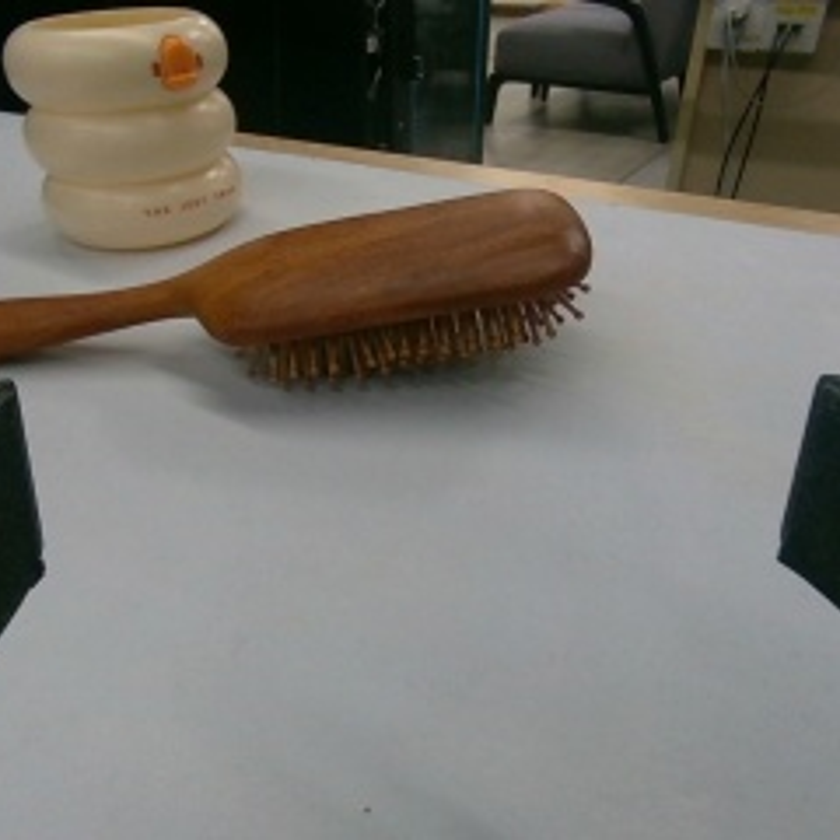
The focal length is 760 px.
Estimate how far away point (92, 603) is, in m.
0.185
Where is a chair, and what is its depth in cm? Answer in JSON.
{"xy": [586, 54], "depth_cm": 297.5}
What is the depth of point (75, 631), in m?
0.178
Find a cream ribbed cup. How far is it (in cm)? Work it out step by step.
Pixel: (124, 131)
Opposite edges: (24, 142), (233, 116)
Size in pixels = sqrt((233 - 24)**2 + (142 - 116)**2) = 211 px
Real size ~ 9.9 cm
Distance = focal length * real size / size in pixels = 760 * 9.9 / 211 = 35.7 cm
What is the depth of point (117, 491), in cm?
22.1
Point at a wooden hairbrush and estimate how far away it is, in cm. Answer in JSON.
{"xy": [316, 288], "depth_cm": 24.1}
